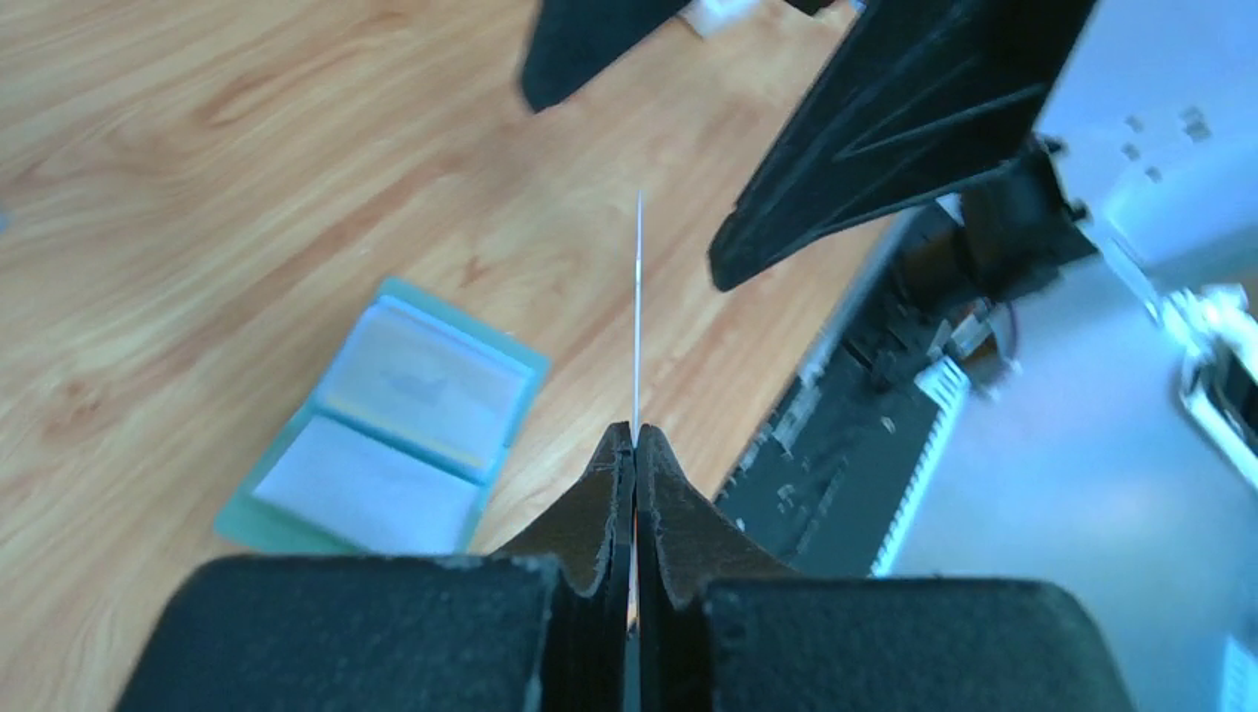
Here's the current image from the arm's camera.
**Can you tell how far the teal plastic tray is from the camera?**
It's 27.0 centimeters away.

